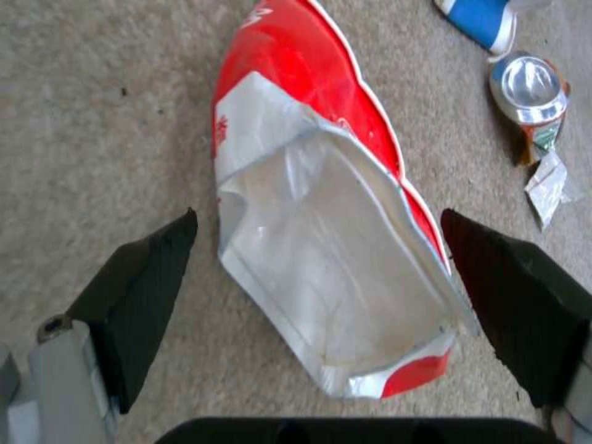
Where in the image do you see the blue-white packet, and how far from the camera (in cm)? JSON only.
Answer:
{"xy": [480, 21], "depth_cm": 30.1}

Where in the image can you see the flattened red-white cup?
(333, 246)

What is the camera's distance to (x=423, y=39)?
10.09 inches

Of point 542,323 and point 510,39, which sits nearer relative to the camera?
point 542,323

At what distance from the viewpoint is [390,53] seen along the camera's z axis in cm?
22.6

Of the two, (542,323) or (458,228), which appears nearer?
(542,323)

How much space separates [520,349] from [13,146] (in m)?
0.176

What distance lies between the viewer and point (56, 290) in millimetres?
106

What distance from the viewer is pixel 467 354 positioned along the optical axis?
232 mm

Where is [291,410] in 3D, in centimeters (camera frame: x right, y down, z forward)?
(-0.3, 7.0, 14.7)

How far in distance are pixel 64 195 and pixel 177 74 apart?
6.1 cm

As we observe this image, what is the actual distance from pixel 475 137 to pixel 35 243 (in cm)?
32.1

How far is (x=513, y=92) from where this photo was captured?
0.296m

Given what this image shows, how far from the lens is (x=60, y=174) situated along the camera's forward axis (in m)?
0.111

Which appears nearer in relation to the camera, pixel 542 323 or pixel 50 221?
pixel 542 323

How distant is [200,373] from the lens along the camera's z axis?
0.127 metres

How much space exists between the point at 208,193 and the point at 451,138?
0.212 metres

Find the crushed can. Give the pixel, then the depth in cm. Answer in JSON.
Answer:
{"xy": [529, 86], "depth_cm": 29.7}

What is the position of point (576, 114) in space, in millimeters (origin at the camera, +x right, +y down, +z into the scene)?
(399, -115, 425)

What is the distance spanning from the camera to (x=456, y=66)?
0.923ft
